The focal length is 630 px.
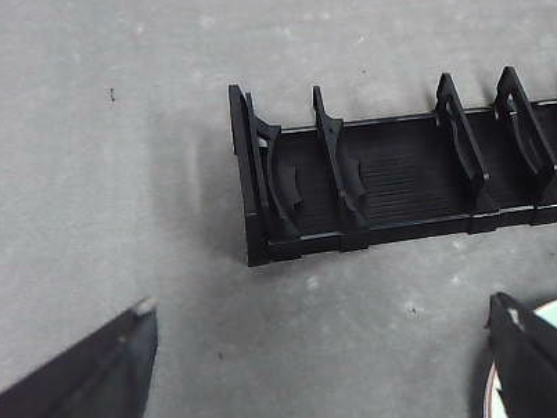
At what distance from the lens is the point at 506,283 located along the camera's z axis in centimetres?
48.6

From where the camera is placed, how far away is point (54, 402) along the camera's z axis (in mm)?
90

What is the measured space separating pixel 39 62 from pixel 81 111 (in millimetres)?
72

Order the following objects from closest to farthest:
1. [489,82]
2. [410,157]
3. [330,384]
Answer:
[330,384] → [410,157] → [489,82]

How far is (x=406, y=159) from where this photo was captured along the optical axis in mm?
533

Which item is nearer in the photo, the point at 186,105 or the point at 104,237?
the point at 104,237

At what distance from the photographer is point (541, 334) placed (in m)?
0.101

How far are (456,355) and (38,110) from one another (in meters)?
0.404

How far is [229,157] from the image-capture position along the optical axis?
0.542m

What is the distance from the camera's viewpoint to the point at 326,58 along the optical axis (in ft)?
1.967

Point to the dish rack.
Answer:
(481, 157)

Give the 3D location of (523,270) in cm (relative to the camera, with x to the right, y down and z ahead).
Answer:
(19.3, 4.9, 49.1)

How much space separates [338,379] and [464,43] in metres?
0.359

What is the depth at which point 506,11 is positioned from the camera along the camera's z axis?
2.081ft

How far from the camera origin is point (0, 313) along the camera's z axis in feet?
1.553

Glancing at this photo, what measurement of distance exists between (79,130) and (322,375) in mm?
292

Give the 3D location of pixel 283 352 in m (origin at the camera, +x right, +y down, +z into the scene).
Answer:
(0.004, 0.102, 0.459)

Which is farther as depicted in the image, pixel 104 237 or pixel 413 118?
pixel 413 118
